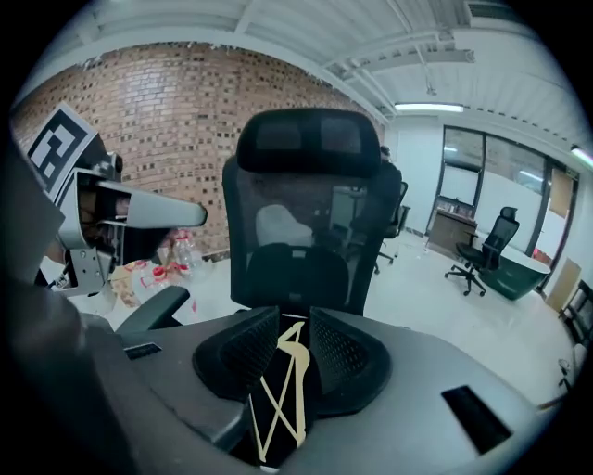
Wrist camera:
Measured in 3D, the distance from the spot at x=167, y=158 to the spot at x=384, y=209 is 203.4 cm.
Measured in 3D, the distance from the spot at x=348, y=161 to the spot at x=369, y=209 is 16.7 cm.
Measured in 3D, the distance from the spot at x=259, y=135 to the spot at x=286, y=216 is 26.1 cm.
The estimated depth of the spot at x=348, y=161 from the camera is 33.8 cm.
Measured from the camera, the farther of the spot at x=369, y=209 and the spot at x=166, y=166 is the spot at x=166, y=166.
From the lens, the spot at x=286, y=216 is about 47.8 cm away.
Measured from the camera, the spot at x=259, y=135 is 34.7 cm away.
